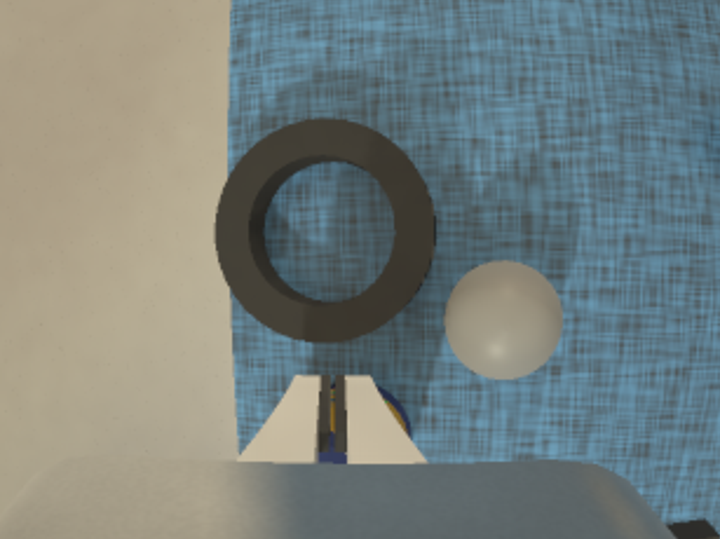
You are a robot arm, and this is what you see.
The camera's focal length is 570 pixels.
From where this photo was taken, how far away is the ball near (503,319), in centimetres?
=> 23.8
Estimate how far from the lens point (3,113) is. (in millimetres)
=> 1375
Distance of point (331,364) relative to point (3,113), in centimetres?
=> 154.4
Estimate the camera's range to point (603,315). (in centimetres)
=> 28.3
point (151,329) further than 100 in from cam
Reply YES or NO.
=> NO
